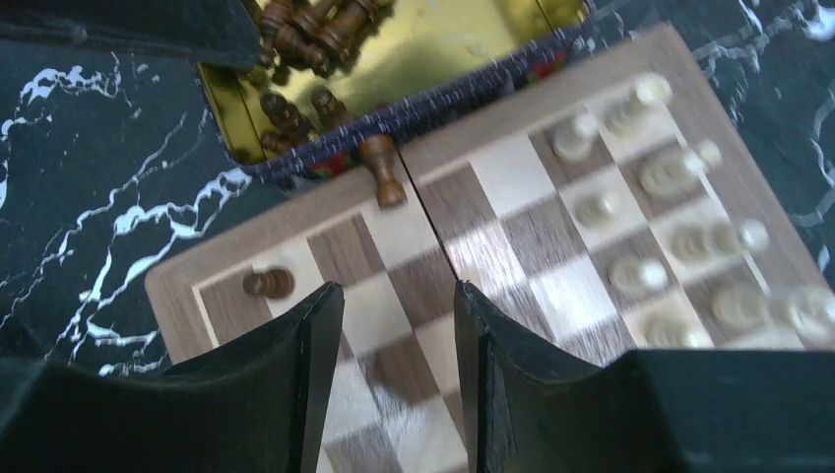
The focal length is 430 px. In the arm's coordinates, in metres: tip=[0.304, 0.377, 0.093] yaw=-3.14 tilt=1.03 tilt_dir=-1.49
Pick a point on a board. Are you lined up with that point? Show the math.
Board: at (485, 229)
Where the gripper would land if it went straight down: (413, 295)
Offset right in the image ~ 0.033 m
Offset up in the image ~ 0.030 m
Image right, in the arm's axes = (cos(yaw), sin(yaw)) = (cos(-3.14), sin(-3.14)) = (-1.000, -0.002)
Image up, in the arm's axes = (-sin(yaw), cos(yaw)) = (0.002, -1.000)
Move = offset right * image right + offset up * image up = 0.033 * (-1.000, -0.002) + 0.030 * (0.002, -1.000) = (-0.033, -0.030) m
Goal = tip + move = (0.304, 0.377) + (-0.033, -0.030) = (0.271, 0.347) m
Length of the move = sqrt((-0.033)**2 + (-0.030)**2) = 0.045 m
Lined up (within 0.02 m)? 0.045 >= 0.02, so no
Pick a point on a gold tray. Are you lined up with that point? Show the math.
Gold tray: at (442, 36)
Where the gripper would land if it went straight down: (413, 295)
Offset right in the image ~ 0.014 m
Offset up in the image ~ 0.138 m
Image right, in the arm's axes = (cos(yaw), sin(yaw)) = (cos(-3.14), sin(-3.14)) = (-1.000, -0.002)
Image up, in the arm's axes = (-sin(yaw), cos(yaw)) = (0.002, -1.000)
Move = offset right * image right + offset up * image up = 0.014 * (-1.000, -0.002) + 0.138 * (0.002, -1.000) = (-0.014, -0.138) m
Goal = tip + move = (0.304, 0.377) + (-0.014, -0.138) = (0.290, 0.239) m
Length of the move = sqrt((-0.014)**2 + (-0.138)**2) = 0.139 m
Lined up (within 0.02 m)? 0.139 >= 0.02, so no
